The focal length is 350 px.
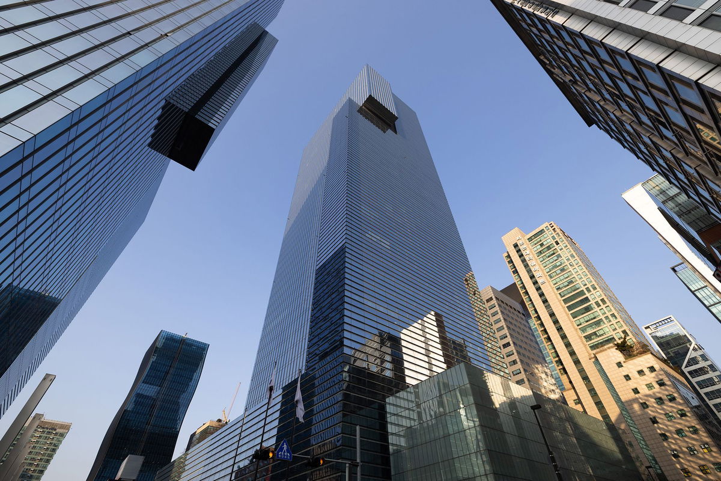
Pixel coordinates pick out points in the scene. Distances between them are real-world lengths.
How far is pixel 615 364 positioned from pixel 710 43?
81469 mm

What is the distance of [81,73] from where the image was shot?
23.5 meters

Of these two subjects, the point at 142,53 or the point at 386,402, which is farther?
the point at 386,402

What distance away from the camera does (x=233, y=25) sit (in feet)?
210

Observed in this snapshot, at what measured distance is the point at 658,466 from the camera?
7388cm

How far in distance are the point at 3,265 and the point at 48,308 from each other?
34.9 metres

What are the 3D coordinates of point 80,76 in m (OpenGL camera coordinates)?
(-18.96, 11.14, -23.44)

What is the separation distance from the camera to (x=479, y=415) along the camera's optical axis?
40719 mm

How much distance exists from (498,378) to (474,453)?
1245 cm

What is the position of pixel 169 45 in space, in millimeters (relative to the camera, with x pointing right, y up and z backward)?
(-18847, 19204, -34156)

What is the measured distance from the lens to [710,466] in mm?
58844

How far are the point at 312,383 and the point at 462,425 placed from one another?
109 feet

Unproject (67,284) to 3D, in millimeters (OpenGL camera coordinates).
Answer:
(-50756, -7652, -59906)

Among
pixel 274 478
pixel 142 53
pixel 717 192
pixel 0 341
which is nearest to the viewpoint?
pixel 717 192

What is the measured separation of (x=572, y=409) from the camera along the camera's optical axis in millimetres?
54062

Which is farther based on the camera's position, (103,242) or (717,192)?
(103,242)

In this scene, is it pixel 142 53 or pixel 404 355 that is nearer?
pixel 142 53

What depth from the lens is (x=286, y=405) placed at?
7012cm

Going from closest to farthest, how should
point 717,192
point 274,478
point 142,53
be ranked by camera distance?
point 717,192, point 142,53, point 274,478

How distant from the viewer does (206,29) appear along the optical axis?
145 feet

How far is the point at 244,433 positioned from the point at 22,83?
3186 inches

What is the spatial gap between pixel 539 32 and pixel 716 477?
76.4 m

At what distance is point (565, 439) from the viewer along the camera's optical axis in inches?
1907
